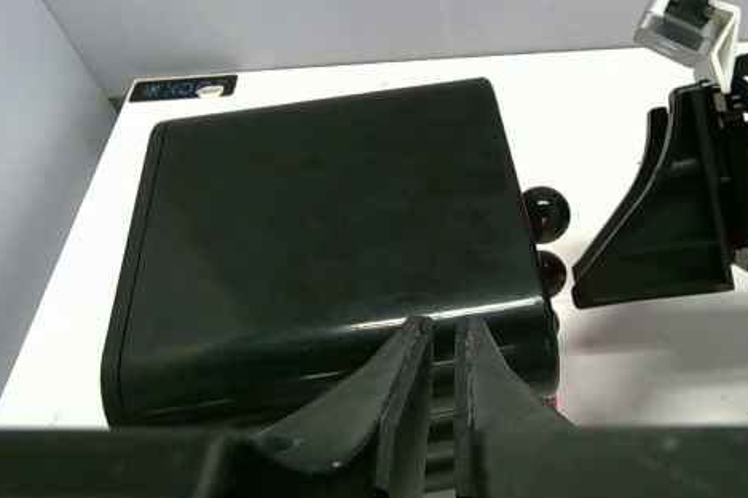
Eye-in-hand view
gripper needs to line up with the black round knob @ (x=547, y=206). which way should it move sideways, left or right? right
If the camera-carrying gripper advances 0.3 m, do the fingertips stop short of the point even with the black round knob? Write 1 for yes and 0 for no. 0
